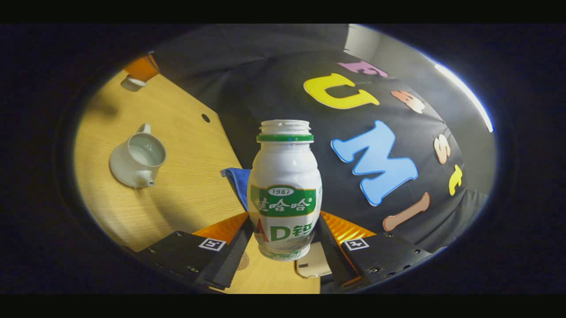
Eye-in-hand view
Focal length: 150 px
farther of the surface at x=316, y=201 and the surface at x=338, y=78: the surface at x=338, y=78
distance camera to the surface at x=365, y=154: 46 cm
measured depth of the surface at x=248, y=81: 59 cm
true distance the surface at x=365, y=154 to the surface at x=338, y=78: 44 cm
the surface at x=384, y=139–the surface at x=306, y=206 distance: 55 cm
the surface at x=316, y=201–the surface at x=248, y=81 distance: 75 cm
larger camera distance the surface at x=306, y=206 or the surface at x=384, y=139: the surface at x=384, y=139
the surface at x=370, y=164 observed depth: 45 cm
